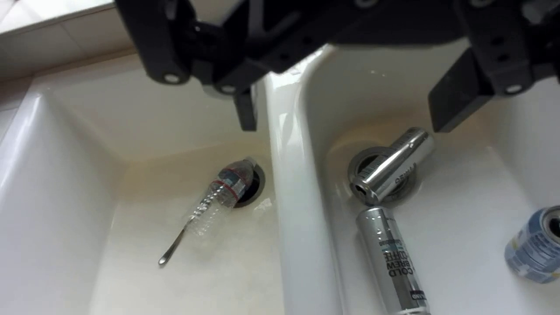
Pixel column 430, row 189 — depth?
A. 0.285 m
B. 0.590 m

A.

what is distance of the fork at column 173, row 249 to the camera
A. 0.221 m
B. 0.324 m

B.

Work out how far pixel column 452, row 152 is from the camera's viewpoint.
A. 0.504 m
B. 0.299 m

B.

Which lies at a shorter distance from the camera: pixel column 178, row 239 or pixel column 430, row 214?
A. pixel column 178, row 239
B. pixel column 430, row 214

B.

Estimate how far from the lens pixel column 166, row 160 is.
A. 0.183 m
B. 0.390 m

B.

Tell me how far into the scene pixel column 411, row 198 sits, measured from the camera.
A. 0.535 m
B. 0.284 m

B.

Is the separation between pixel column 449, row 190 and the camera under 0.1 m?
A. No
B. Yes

A.

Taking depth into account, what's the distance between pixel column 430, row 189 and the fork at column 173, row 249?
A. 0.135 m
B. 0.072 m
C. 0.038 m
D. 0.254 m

D.

